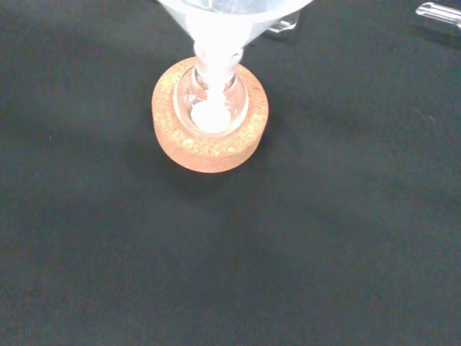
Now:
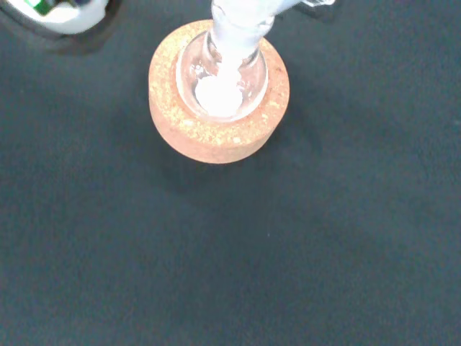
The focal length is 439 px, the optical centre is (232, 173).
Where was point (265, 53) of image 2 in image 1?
[243, 77]
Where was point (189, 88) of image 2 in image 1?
[185, 113]
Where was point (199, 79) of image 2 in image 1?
[193, 105]
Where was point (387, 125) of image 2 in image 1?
[355, 120]
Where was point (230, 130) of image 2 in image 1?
[224, 142]
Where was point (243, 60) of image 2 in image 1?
[225, 84]
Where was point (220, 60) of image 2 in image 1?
[207, 88]
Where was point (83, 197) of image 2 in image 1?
[111, 215]
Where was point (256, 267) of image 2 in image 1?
[262, 252]
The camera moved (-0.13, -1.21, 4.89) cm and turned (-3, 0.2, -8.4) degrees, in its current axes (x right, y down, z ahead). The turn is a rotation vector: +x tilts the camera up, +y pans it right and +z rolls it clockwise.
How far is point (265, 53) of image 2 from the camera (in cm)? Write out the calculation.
Same point in image 1: (243, 77)
Lens distortion: small
Corrected for the turn = (243, 77) rotated by (3, -0.2, 8.4) degrees = (257, 55)
Disparity in x = 257 − 265 = -8 px, too small to triangulate
Estimated depth ≈ 24.8 cm
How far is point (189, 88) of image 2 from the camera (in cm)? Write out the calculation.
Same point in image 1: (185, 113)
Lens distortion: small
Corrected for the turn = (185, 113) rotated by (3, -0.2, 8.4) degrees = (194, 83)
Disparity in x = 194 − 189 = 5 px, too small to triangulate
Estimated depth ≈ 22.7 cm
